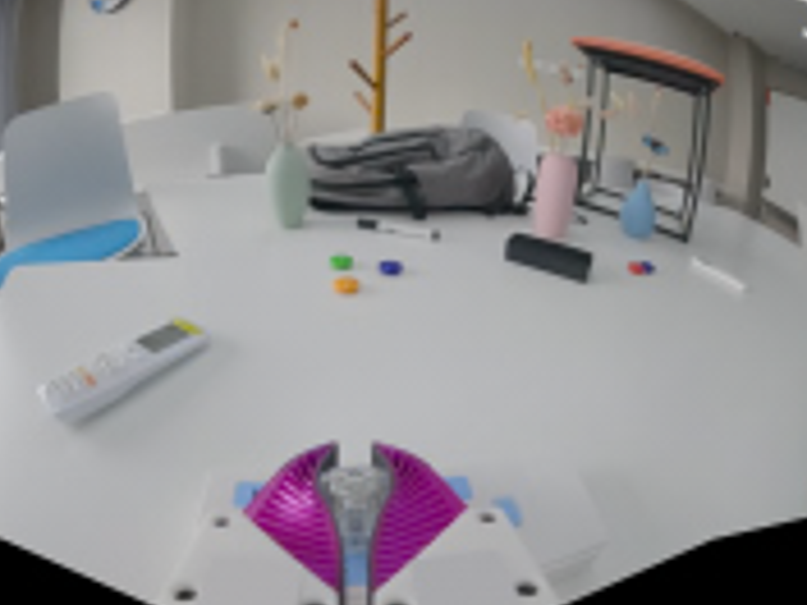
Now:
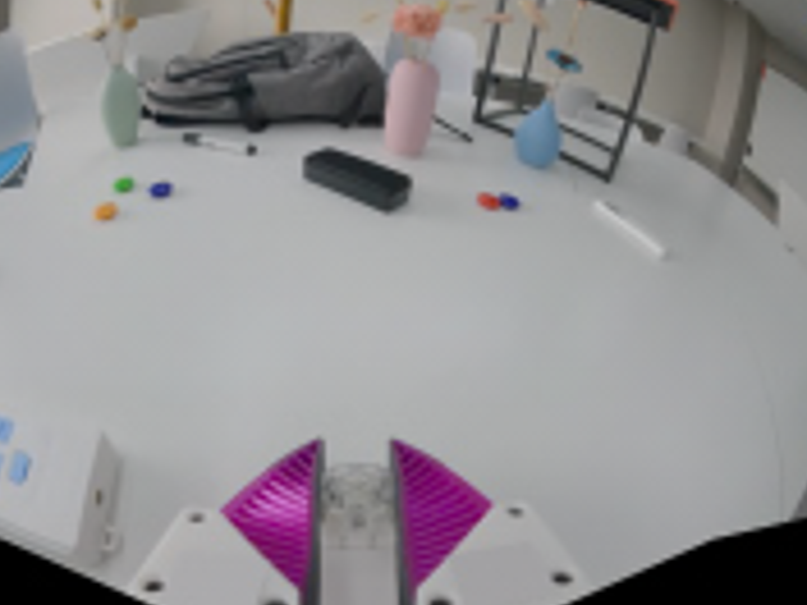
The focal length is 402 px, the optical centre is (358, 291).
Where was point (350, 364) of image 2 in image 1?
[639, 384]
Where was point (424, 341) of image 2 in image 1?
[663, 364]
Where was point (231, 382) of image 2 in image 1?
[584, 408]
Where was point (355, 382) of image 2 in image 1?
[649, 394]
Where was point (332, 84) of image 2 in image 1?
[480, 176]
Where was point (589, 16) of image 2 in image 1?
[614, 83]
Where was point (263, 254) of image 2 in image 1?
[529, 319]
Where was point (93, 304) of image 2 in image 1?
[414, 367]
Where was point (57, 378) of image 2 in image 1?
[428, 436]
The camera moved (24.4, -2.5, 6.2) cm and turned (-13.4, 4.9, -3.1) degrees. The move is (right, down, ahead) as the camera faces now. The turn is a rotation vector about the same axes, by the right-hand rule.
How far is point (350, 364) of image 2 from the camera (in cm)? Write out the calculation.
In image 1: (639, 384)
Lens distortion: too large to triangulate
Estimated depth ≈ 28.0 cm
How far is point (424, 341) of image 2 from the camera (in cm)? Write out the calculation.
In image 1: (663, 364)
Lens distortion: too large to triangulate
Estimated depth ≈ 30.5 cm
